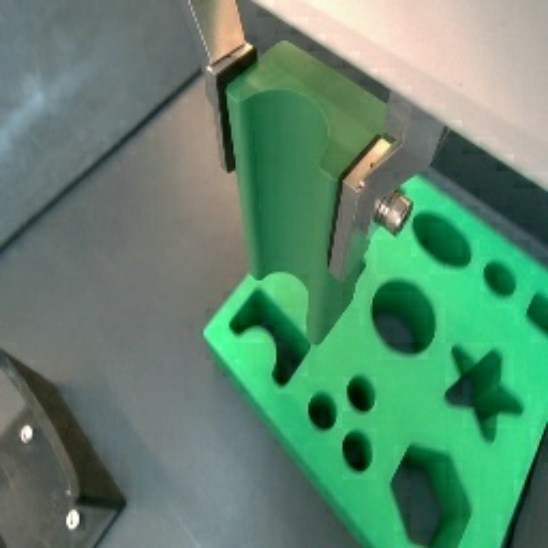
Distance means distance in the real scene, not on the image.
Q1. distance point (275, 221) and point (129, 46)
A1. Just about 38.6 cm.

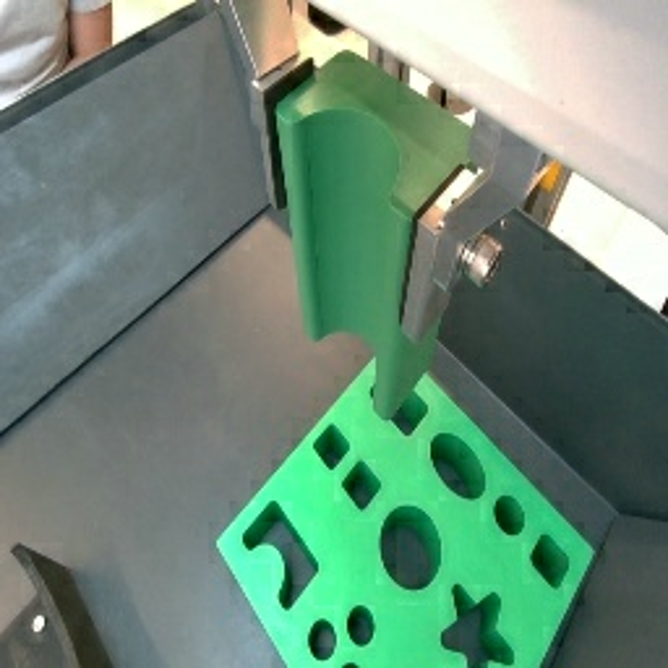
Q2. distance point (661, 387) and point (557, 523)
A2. Just about 11.8 cm.

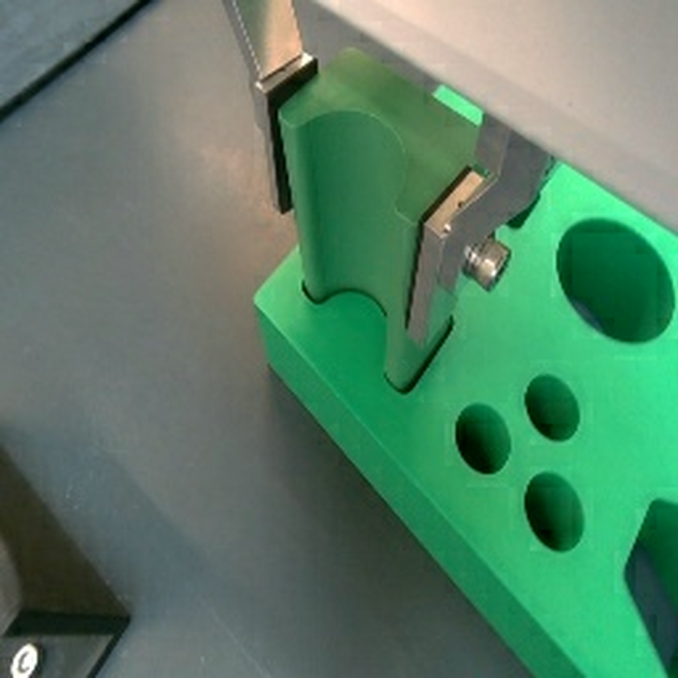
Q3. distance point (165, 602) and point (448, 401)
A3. Just about 14.7 cm.

